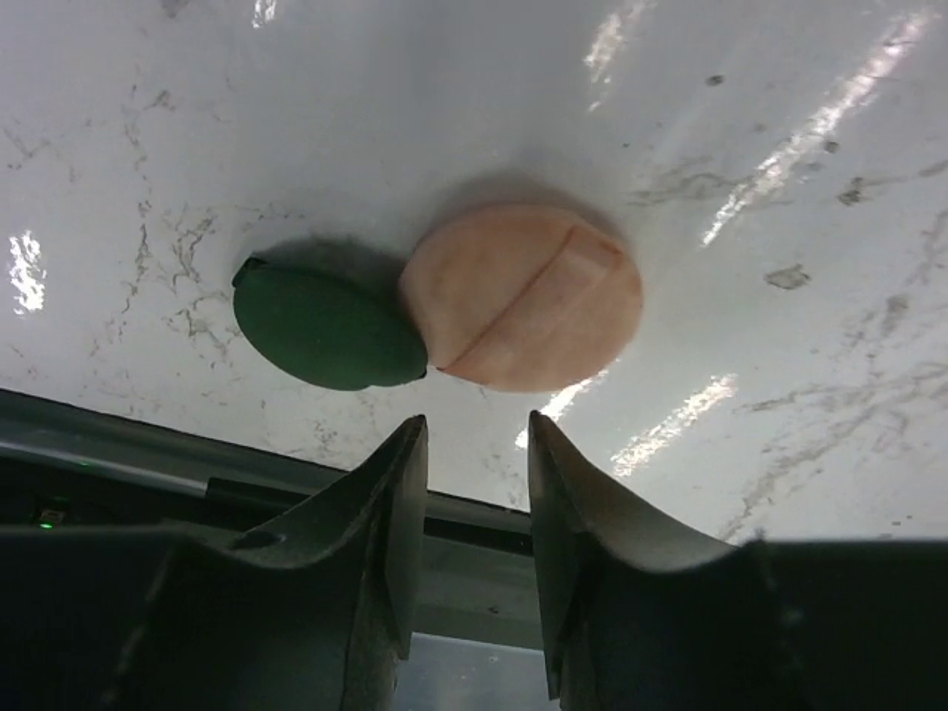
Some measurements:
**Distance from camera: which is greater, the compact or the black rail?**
The black rail.

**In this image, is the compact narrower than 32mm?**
No.

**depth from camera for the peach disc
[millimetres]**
134mm.

